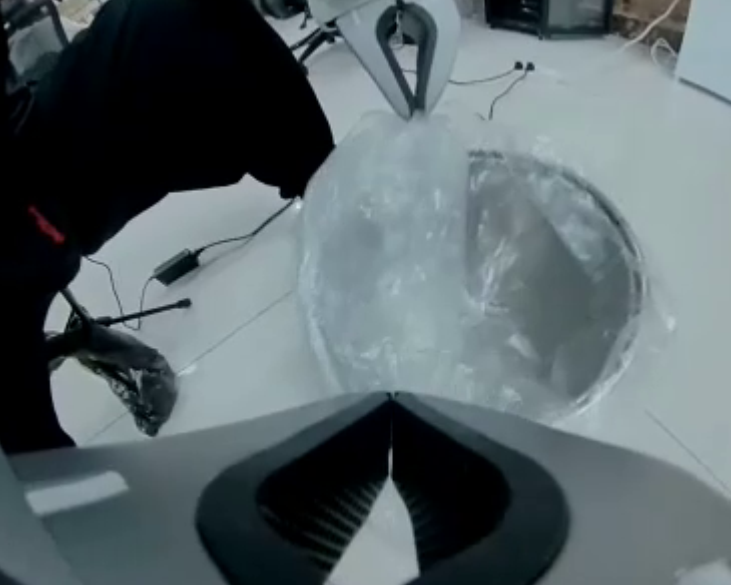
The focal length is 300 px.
I want to know how far pixel (x=145, y=259) is from the camera.
1. 435 mm
2. 224 mm
3. 847 mm
4. 1647 mm
Answer: 3.
So which is further, pixel (x=461, y=83) or pixel (x=379, y=509)?
1. pixel (x=461, y=83)
2. pixel (x=379, y=509)
Answer: 1.
Quick sanity check: pixel (x=607, y=235) more than 84 mm out from the camera?
1. Yes
2. No
Answer: 1.
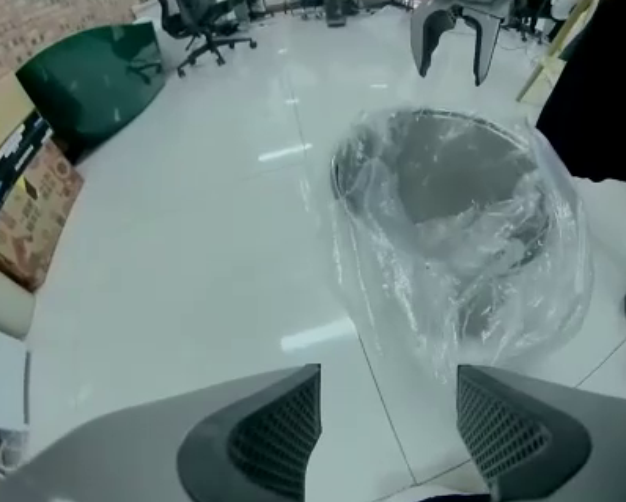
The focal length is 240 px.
I want to know how far pixel (x=216, y=301) is from the camera.
1. 538 mm
2. 899 mm
Answer: 1.
So which is further, pixel (x=305, y=230) or pixel (x=241, y=143)?
1. pixel (x=305, y=230)
2. pixel (x=241, y=143)
Answer: 2.
Quick sanity check: pixel (x=450, y=63) more than 2200 mm out from the camera?
1. Yes
2. No
Answer: 2.
